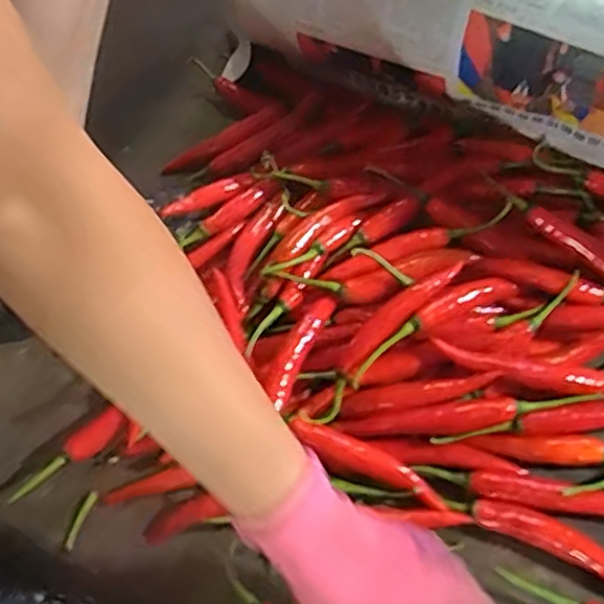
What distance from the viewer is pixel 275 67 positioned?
0.720 m

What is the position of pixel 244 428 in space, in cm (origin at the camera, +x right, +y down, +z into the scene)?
(-2.7, 5.9, 35.4)

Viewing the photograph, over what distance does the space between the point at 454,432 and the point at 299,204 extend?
0.217m

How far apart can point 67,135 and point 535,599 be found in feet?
1.288

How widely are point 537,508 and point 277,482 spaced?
0.223 m

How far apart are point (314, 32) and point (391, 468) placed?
1.109 ft

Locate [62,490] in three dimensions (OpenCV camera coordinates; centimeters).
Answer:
(-17.1, 13.3, 54.6)

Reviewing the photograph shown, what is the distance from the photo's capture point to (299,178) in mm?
576

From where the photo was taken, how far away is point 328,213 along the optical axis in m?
0.566

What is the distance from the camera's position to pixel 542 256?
54.5 cm

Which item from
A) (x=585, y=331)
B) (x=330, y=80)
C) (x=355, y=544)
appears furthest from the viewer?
(x=330, y=80)

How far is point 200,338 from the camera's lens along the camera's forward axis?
35.5 cm

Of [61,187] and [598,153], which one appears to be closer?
[61,187]

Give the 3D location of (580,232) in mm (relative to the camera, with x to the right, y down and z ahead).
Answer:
(218, -55, 538)

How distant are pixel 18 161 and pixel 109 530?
1.045ft

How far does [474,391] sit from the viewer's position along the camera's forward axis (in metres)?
0.504

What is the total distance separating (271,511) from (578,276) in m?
0.311

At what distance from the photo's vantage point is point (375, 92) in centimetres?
66.4

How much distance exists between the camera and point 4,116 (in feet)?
0.949

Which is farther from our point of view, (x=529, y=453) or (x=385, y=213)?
(x=385, y=213)

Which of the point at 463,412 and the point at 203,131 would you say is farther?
the point at 203,131

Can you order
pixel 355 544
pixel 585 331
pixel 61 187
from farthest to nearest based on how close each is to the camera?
pixel 585 331 > pixel 355 544 > pixel 61 187

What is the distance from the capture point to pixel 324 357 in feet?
1.726
